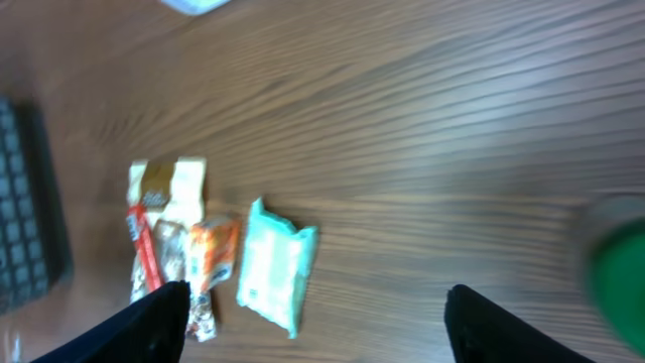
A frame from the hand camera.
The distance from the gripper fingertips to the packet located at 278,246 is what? 230 millimetres
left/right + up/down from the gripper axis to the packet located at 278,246 left 41 millimetres, then down 120 millimetres
